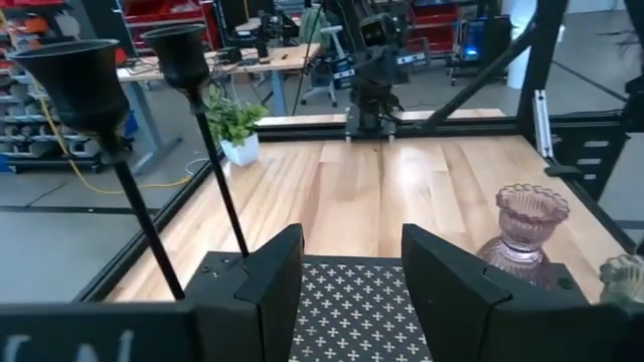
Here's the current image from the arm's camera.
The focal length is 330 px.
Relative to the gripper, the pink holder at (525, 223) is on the right.
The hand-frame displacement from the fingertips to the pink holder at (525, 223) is 111 mm right, 34 mm down and 79 mm forward.
